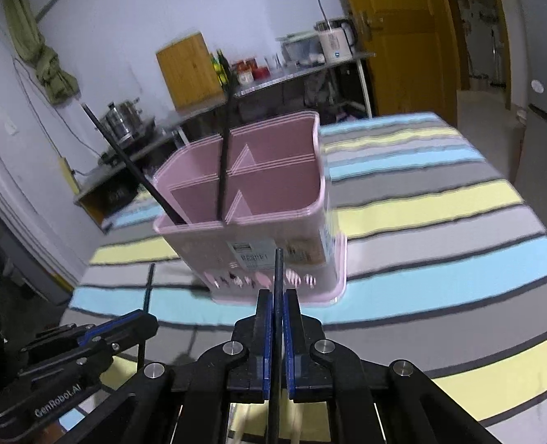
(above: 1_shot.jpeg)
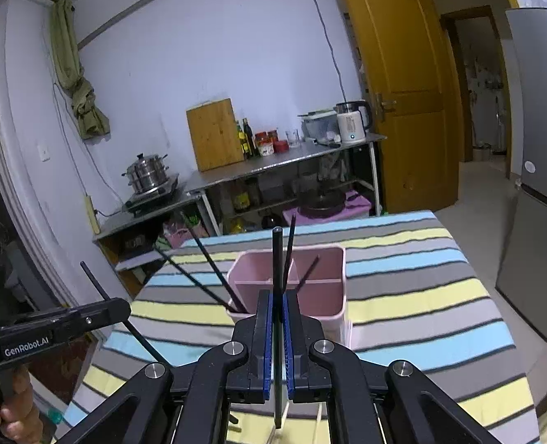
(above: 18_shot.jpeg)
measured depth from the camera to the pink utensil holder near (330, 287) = 28.5 cm
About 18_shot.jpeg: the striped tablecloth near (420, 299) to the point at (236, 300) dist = 28.8 cm
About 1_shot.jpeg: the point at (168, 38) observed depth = 115.5 cm
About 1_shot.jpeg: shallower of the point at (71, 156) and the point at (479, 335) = the point at (479, 335)
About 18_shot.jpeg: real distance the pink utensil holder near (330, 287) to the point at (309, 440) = 19.3 cm
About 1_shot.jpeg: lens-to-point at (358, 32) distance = 105.9 cm
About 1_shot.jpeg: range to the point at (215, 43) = 124.7 cm
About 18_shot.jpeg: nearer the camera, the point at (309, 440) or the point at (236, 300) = the point at (309, 440)
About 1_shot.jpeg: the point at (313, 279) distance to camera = 20.1 cm
